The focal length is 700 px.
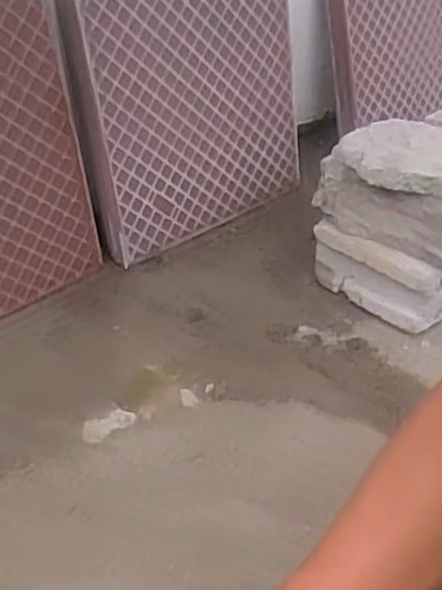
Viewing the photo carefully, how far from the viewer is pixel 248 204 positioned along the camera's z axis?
1.121m

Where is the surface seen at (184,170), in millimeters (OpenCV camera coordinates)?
(-52, -179, 1013)

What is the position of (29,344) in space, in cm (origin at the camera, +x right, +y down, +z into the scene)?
(-24.5, 6.3, 88.9)

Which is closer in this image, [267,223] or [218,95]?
[218,95]

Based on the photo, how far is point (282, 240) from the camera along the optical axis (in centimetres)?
109.5

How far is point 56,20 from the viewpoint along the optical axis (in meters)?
0.834

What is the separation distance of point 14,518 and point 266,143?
0.681 meters

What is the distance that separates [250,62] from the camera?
102.6 centimetres

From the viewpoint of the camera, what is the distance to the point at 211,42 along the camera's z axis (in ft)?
3.187

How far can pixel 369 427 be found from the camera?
2.615 feet

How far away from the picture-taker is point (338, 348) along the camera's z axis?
35.18 inches

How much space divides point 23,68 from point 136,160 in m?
0.192

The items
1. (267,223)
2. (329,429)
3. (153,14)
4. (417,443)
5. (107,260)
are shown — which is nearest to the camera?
(417,443)

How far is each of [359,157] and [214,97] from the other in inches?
9.85

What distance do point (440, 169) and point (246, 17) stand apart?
37.0cm

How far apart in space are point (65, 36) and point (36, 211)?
0.712 feet

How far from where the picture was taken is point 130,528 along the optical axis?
0.620 m

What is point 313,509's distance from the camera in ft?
2.081

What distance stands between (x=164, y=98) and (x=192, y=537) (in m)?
0.593

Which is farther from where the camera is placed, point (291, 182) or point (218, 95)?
point (291, 182)

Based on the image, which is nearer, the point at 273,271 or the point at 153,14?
the point at 153,14

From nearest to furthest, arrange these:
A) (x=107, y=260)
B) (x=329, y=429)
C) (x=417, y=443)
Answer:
(x=417, y=443) < (x=329, y=429) < (x=107, y=260)

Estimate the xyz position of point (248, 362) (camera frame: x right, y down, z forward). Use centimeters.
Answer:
(3.4, 8.4, 87.3)
